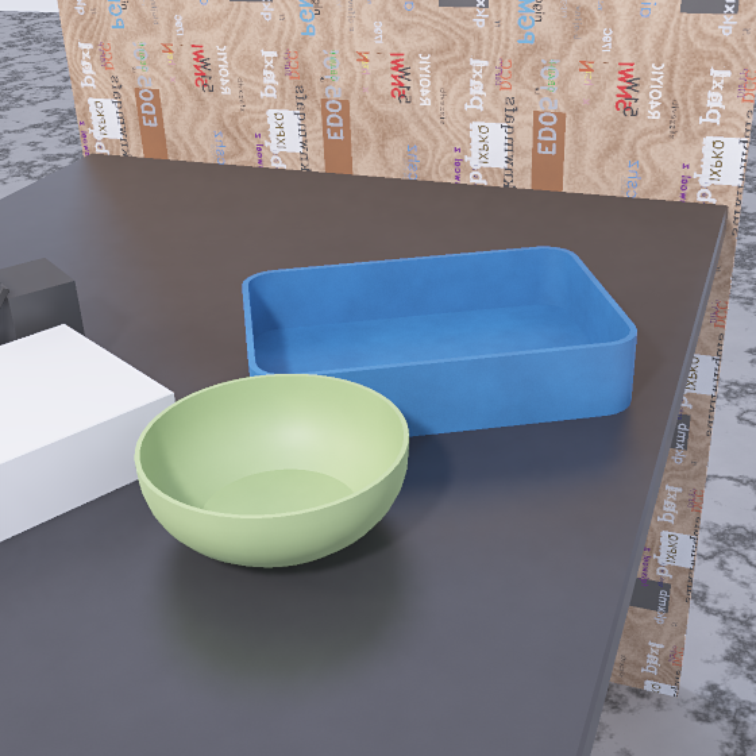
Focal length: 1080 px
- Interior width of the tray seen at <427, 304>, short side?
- 6 inches
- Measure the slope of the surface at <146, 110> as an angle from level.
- 90 deg
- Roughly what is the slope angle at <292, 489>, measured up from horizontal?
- 0 deg
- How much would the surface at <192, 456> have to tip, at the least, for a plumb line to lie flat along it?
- 34 deg
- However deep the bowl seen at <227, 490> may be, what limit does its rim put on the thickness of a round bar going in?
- 5 inches
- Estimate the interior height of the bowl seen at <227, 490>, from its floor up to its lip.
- 2 inches
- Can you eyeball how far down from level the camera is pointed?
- 28 deg
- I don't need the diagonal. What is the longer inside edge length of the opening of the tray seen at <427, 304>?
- 9 inches
